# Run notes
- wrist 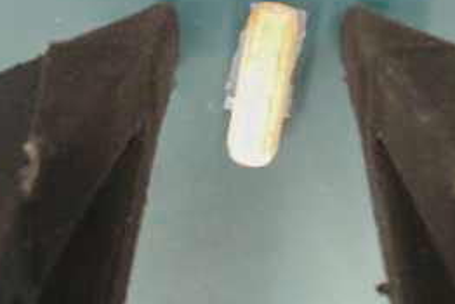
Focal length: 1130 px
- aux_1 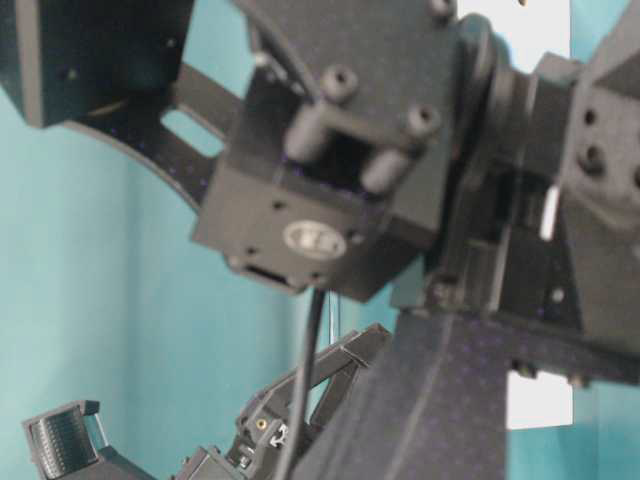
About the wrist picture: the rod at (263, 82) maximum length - 2.5 cm
